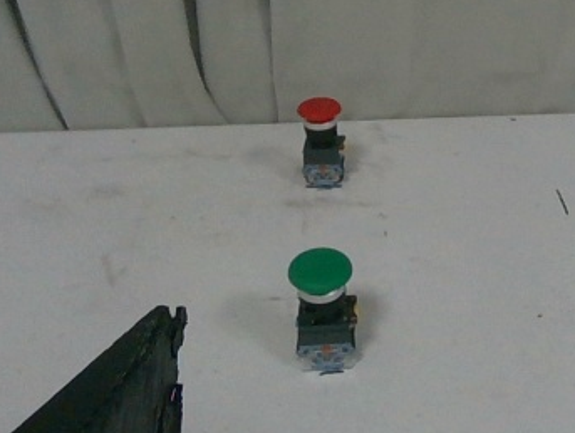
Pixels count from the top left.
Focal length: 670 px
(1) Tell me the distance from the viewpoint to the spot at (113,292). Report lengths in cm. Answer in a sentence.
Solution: The spot at (113,292) sits 53.0 centimeters from the camera.
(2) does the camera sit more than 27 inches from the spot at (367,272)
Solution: no
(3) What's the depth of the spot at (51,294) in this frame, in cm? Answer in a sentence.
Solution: Relative to the camera, the spot at (51,294) sits at a depth of 53.6 centimeters.
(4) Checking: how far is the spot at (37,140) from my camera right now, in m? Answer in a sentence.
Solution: The distance from the camera to the spot at (37,140) is 0.742 meters.
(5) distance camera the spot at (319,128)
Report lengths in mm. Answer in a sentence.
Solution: From the viewpoint of this photo, the spot at (319,128) is 578 millimeters away.
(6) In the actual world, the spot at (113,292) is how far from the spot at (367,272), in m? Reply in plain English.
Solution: Straight-line distance, the spot at (113,292) to the spot at (367,272): 0.193 meters.
